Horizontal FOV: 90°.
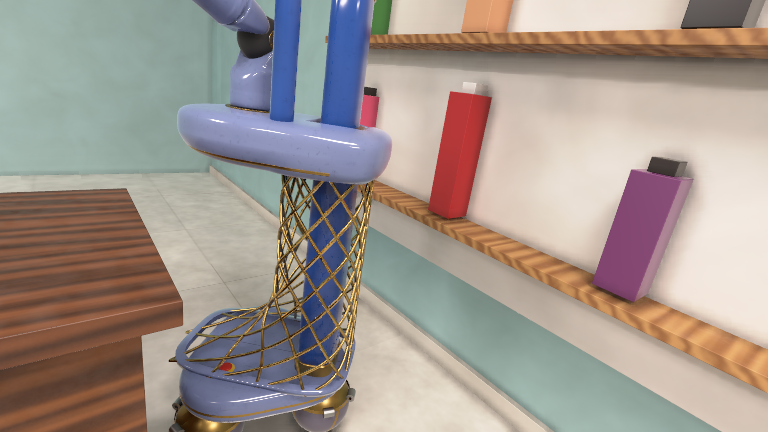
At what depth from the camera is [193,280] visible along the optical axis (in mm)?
2021

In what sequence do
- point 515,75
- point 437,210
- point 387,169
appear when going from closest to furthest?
point 515,75, point 437,210, point 387,169

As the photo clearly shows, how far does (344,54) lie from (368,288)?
1386 millimetres

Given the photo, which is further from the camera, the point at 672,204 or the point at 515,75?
the point at 515,75

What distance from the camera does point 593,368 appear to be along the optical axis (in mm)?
1177

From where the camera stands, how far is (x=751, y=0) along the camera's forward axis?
71.6 cm

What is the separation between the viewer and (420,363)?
5.416ft

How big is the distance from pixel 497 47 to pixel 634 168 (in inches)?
20.31

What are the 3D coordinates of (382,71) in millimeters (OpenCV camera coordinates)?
(-7, -636, 1693)

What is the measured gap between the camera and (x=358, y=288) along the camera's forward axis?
3.719 ft

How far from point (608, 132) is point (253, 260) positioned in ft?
6.465

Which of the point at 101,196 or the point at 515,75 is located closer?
the point at 101,196

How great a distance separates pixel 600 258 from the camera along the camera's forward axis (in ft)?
3.158

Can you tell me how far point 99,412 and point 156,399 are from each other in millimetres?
808

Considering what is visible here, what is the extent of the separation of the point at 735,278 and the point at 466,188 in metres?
0.738

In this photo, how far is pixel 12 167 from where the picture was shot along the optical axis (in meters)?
3.118

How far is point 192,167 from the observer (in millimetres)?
3965

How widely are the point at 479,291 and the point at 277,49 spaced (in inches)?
43.77

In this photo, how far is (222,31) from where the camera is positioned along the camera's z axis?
3462 millimetres

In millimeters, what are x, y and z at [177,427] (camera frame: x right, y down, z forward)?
(-553, 567, 1030)

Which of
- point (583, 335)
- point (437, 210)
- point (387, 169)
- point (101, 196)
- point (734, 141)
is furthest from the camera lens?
point (387, 169)

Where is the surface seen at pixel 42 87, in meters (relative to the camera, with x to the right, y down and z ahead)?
(-2.729, -1.027, 3.074)

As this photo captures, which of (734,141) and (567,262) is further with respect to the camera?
(567,262)
